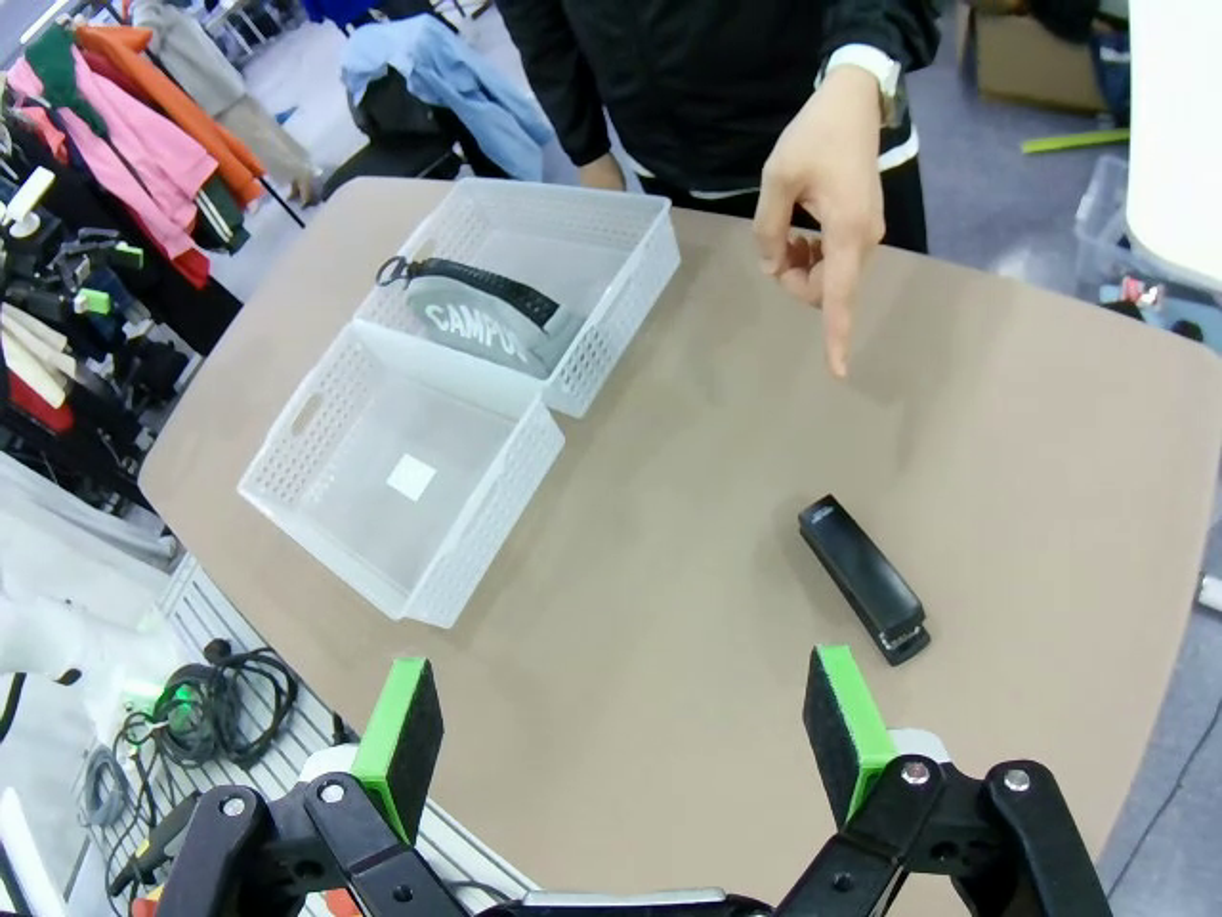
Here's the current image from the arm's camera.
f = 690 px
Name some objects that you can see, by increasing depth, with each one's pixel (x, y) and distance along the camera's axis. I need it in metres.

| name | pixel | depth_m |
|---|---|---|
| black stapler | [890, 612] | 0.384 |
| white plastic basket | [401, 478] | 0.656 |
| white plastic basket | [604, 256] | 0.688 |
| clear plastic bin | [1100, 218] | 1.404 |
| pink shirt | [155, 169] | 1.491 |
| cardboard box | [1012, 56] | 1.569 |
| orange shirt | [239, 169] | 1.669 |
| light blue jacket | [438, 67] | 1.841 |

